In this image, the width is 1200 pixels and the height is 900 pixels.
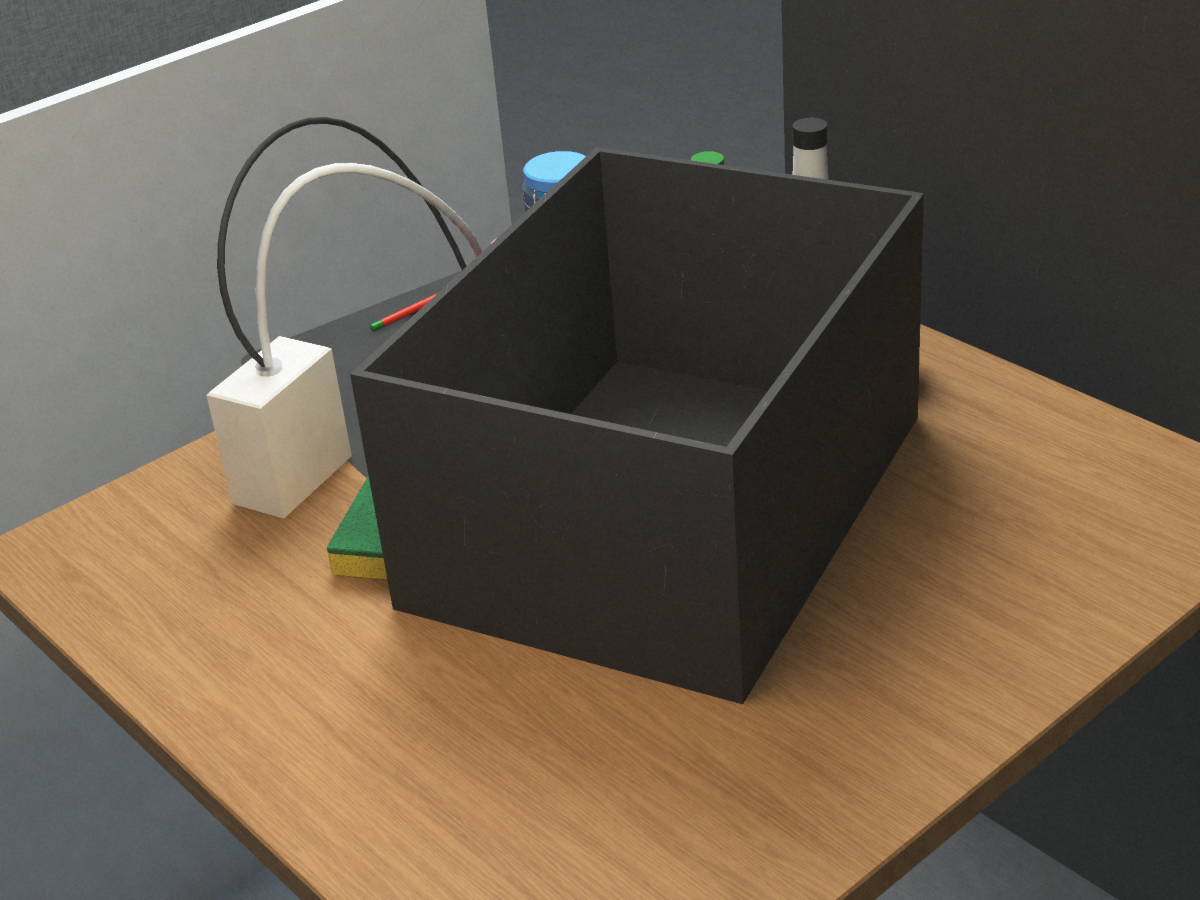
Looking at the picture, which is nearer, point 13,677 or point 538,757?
point 538,757

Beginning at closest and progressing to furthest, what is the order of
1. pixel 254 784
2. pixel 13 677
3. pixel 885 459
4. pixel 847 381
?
pixel 254 784 → pixel 847 381 → pixel 885 459 → pixel 13 677

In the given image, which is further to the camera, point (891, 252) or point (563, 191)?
point (563, 191)

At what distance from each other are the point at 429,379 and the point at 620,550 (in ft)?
0.742

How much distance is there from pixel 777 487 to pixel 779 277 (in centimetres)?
34.2

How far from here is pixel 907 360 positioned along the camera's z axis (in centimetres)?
152.8

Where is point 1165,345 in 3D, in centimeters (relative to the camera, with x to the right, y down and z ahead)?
(55.9, -10.3, 178.4)

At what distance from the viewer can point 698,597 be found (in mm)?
1270

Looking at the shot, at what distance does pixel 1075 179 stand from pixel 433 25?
730 mm

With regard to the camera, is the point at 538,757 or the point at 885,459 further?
the point at 885,459

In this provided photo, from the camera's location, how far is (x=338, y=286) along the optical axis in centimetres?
207.4

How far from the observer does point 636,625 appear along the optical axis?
131.4cm

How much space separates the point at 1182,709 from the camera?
198.4cm

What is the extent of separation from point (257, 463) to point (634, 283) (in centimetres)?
38.2

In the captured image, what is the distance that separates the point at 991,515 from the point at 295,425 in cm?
58.4

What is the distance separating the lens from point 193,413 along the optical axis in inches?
78.91

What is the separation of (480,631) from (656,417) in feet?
1.044

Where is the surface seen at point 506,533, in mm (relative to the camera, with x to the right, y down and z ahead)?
(-69, 61, 1323)

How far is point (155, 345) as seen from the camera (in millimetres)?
1936

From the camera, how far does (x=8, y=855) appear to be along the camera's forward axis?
206.6cm

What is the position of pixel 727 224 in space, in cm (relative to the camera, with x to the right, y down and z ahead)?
(11.1, -19.6, 156.8)

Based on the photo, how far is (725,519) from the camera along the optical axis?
1.218 meters

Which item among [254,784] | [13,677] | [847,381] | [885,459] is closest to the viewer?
[254,784]
